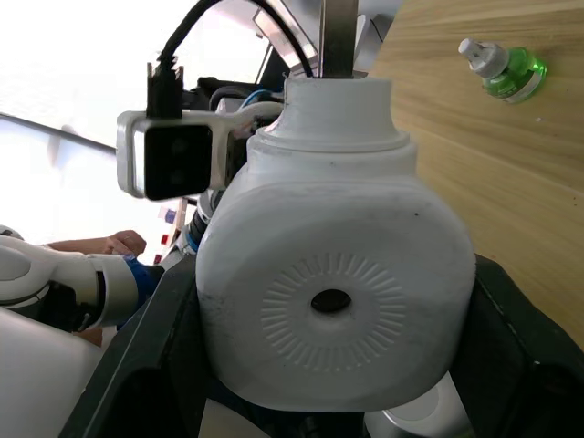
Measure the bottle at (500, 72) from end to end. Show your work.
True span: about 6.3 cm
Edge pixels: (470, 67), (543, 80)
Span in the image = sqrt((543 - 470)^2 + (80 - 67)^2) = 74 px
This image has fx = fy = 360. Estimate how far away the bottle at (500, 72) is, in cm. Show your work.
Distance from the camera = focal length * true span / span in the image = 360 * 6.3 / 74 = 30.6 cm
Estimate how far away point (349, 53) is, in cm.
7.3
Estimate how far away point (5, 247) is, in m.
0.26
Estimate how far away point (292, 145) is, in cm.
6.9
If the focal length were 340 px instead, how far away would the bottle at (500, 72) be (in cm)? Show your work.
Distance from the camera = focal length * true span / span in the image = 340 * 6.3 / 74 = 28.9 cm
